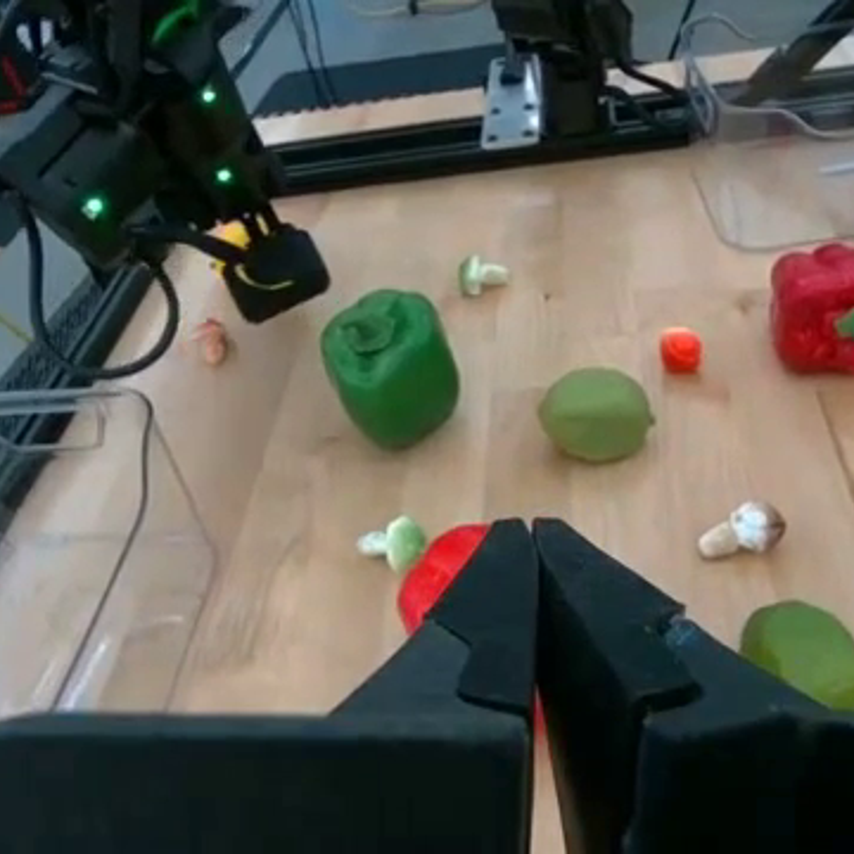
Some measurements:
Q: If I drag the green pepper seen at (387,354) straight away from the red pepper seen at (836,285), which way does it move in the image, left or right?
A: Left.
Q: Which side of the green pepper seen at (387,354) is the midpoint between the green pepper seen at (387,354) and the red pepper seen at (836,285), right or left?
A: Right.
